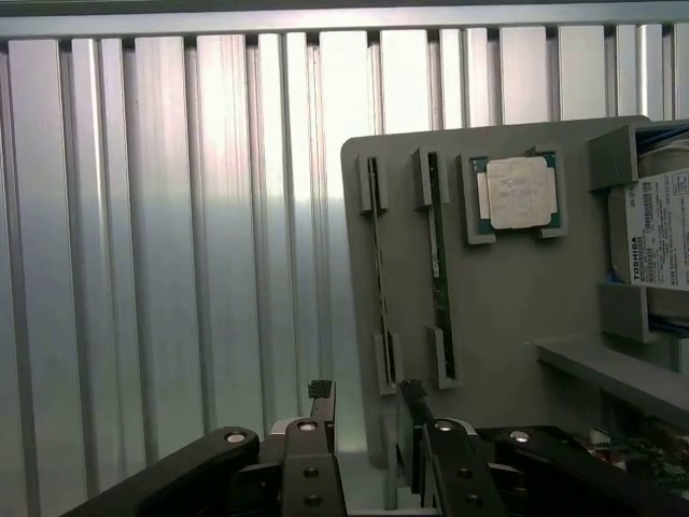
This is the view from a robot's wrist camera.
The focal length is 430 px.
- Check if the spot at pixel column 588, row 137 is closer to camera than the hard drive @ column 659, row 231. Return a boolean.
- false
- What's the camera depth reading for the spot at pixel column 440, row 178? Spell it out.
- twenty-five centimetres
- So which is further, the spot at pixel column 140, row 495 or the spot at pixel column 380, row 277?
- the spot at pixel column 380, row 277
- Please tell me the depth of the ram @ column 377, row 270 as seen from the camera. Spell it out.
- twenty-seven centimetres
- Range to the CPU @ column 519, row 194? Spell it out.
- twenty-six centimetres
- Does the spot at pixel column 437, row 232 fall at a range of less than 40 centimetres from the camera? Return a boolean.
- true
